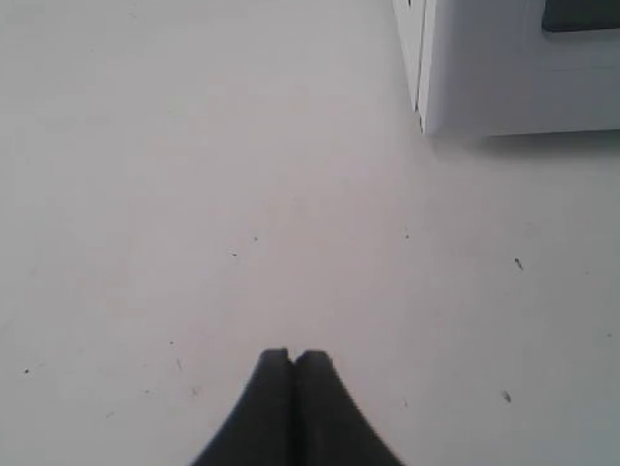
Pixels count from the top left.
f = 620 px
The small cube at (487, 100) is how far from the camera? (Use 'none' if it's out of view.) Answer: none
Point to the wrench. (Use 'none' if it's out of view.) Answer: none
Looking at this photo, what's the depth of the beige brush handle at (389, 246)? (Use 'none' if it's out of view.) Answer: none
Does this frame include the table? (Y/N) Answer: Y
